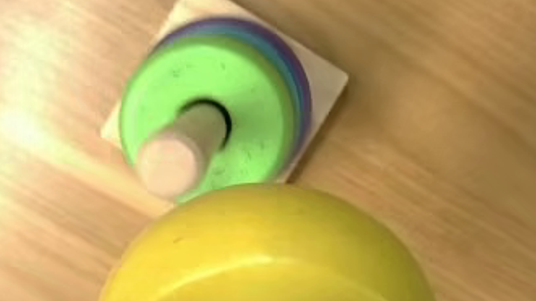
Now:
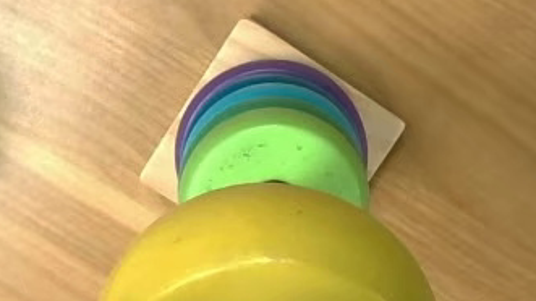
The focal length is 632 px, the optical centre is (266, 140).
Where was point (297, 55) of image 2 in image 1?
[243, 14]
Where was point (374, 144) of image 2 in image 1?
[318, 95]
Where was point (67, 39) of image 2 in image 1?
[30, 9]
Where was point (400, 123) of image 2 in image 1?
[344, 76]
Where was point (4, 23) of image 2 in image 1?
out of view
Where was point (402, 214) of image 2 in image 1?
[353, 166]
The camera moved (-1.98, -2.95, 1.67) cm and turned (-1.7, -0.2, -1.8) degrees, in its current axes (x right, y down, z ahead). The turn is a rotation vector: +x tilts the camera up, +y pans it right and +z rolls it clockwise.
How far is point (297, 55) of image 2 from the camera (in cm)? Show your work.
In image 1: (243, 14)
Lens distortion: small
Without the rotation = (243, 14) rotated by (1.7, 0.2, 1.8) degrees = (249, -6)
Disparity in y = -6 − 55 = -61 px
Pixels from centre = -6 − 140 = -146 px
Depth = (focal length × move down − pixels from centre × move ahead) ÷ disparity = (632 × (-2.95) − (-146) × 1.67) ÷ (-61) = (-1864.4 − (-243.82)) ÷ (-61) = -1620.58 ÷ (-61) = 26.6 cm
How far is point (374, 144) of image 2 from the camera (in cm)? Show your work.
In image 1: (318, 95)
Lens distortion: small
Without the rotation = (318, 95) rotated by (1.7, 0.2, 1.8) degrees = (322, 78)
Disparity in y = 78 − 144 = -66 px
Pixels from centre = 78 − 140 = -62 px
Depth = (focal length × move down − pixels from centre × move ahead) ÷ disparity = (632 × (-2.95) − (-62) × 1.67) ÷ (-66) = (-1864.4 − (-103.54)) ÷ (-66) = -1760.86 ÷ (-66) = 26.7 cm
